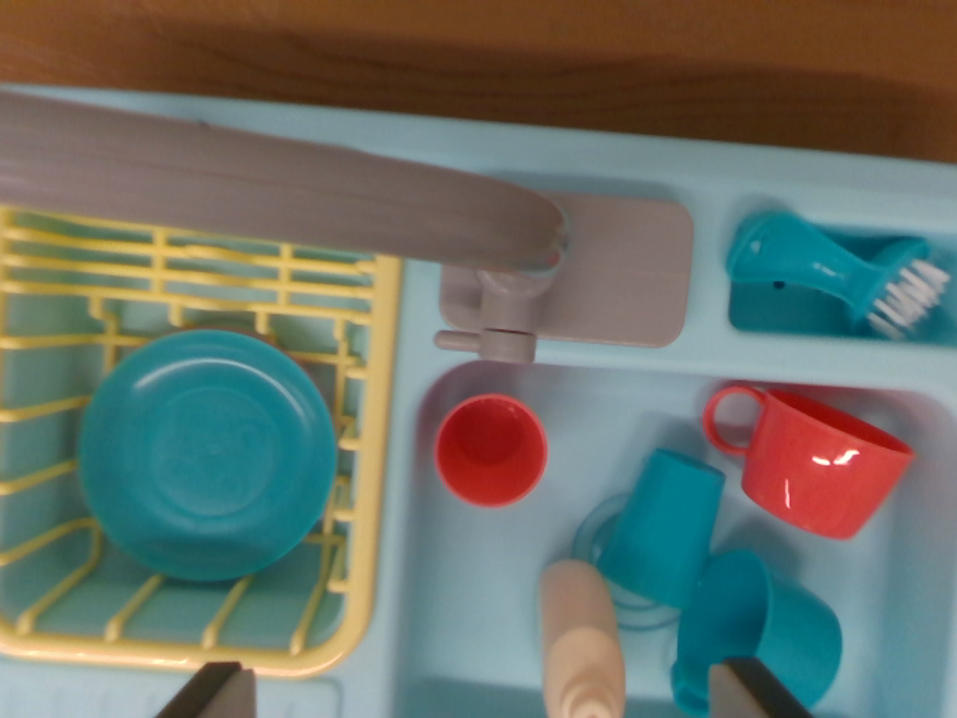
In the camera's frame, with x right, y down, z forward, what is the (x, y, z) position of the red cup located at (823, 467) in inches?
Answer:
4.9, 1.4, 13.3
